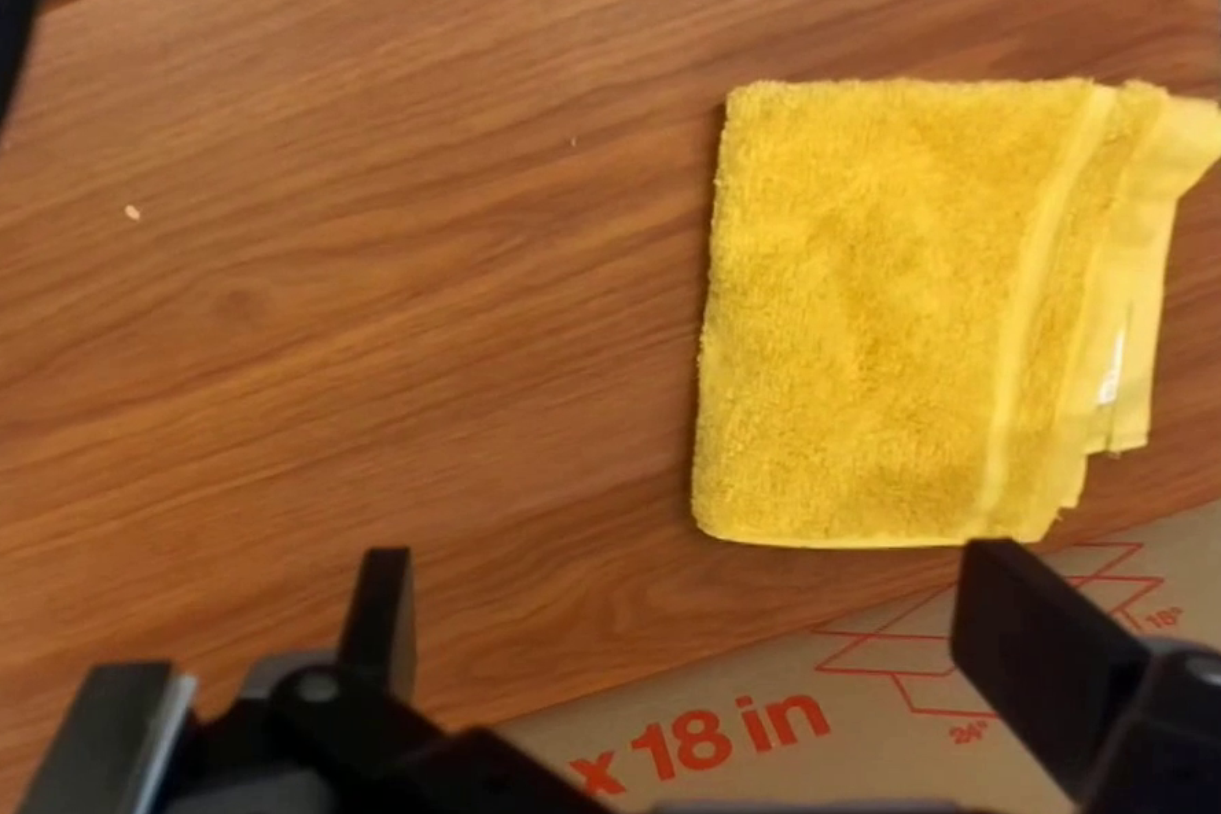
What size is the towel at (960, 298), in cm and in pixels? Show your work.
Real size ≈ 18.7 cm
Opposite edges: (947, 543), (973, 84)
Apparent size = √((973 − 947)² + (543 − 84)²) = 460 px
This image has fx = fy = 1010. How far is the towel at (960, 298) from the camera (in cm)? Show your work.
Distance = focal length × real size ÷ apparent size = 1010 × 18.7 ÷ 460 = 41.1 cm
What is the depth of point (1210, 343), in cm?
43.7
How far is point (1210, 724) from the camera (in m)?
0.105
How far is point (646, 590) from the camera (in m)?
0.460
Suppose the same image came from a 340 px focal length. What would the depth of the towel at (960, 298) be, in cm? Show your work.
Distance = focal length × real size ÷ apparent size = 340 × 18.7 ÷ 460 = 13.8 cm
